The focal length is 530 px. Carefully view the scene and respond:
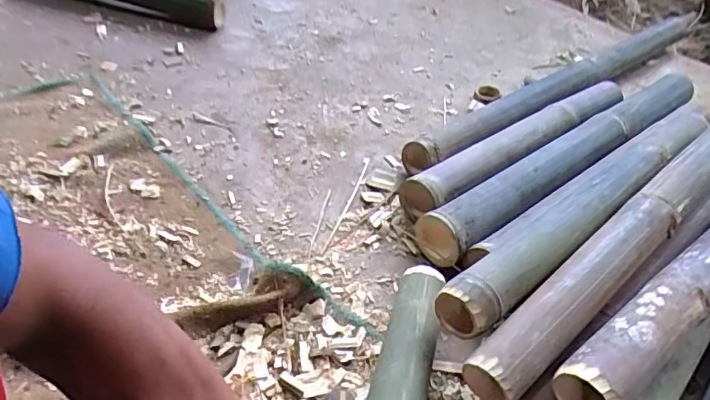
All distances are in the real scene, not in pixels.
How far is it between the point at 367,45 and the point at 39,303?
41.88 inches

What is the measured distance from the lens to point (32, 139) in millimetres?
856

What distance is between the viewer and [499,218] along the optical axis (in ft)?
2.54

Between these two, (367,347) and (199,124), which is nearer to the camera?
(367,347)

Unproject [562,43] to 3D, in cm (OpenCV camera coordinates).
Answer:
(54.9, -41.2, 139.5)

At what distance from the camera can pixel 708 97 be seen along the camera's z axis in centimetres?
128.6

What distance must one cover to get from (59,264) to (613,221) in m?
0.65

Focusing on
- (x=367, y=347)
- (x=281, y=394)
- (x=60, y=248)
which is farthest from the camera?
(x=367, y=347)

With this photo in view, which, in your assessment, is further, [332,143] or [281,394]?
[332,143]

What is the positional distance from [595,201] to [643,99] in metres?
0.46

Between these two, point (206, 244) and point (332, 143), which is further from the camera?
point (332, 143)

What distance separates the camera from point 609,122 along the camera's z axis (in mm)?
989

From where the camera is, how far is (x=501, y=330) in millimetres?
577

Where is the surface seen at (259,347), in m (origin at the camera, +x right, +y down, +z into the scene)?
(-0.115, 0.178, 0.632)

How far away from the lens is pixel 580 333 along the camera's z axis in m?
0.59

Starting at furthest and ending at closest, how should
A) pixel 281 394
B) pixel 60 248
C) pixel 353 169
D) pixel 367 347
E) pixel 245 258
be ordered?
pixel 353 169
pixel 245 258
pixel 367 347
pixel 281 394
pixel 60 248

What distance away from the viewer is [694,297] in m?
0.60

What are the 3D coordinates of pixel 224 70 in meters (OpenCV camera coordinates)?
(-0.257, -0.257, 1.043)

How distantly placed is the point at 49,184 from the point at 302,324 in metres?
0.45

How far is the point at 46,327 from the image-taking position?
0.969 feet

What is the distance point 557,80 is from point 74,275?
1.04 meters

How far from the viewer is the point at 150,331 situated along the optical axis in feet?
1.09

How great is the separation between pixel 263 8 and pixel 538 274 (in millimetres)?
895
